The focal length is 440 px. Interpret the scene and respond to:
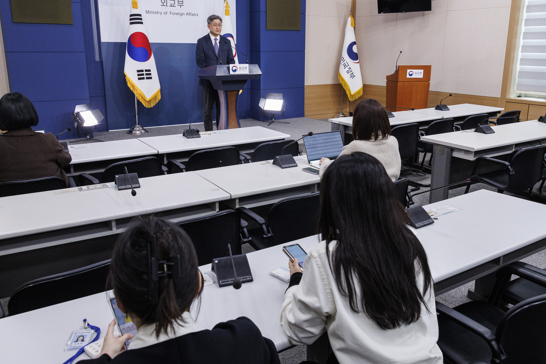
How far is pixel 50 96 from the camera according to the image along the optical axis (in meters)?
6.27

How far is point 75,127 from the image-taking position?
6471 millimetres

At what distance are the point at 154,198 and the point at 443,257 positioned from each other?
1544 millimetres

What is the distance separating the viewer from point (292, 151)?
13.7 feet

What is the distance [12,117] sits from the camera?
268cm

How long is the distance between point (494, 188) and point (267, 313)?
3.85 meters

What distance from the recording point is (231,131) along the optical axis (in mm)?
4422

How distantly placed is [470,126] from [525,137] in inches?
50.2

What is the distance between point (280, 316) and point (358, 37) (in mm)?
8790

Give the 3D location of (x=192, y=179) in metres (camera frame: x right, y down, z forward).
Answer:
(-0.52, -0.02, 2.84)

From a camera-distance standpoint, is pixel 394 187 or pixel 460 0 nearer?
pixel 394 187

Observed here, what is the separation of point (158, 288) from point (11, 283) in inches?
68.7

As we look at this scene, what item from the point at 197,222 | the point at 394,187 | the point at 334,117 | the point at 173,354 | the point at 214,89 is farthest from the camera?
the point at 334,117

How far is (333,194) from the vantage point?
3.92 ft

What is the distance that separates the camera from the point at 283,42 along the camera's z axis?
820cm

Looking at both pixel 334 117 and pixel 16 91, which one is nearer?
pixel 16 91

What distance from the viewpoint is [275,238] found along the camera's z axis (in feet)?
8.01

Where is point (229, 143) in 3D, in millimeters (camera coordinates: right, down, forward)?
(-380, -341, 3855)

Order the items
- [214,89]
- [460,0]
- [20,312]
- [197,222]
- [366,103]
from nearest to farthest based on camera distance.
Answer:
1. [20,312]
2. [197,222]
3. [366,103]
4. [214,89]
5. [460,0]

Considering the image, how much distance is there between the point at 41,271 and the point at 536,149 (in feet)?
12.3

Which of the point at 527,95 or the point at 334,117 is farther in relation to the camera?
the point at 334,117

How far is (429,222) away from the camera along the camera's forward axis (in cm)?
206

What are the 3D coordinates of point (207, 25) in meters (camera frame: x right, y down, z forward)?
(-1.01, -2.42, 6.72)
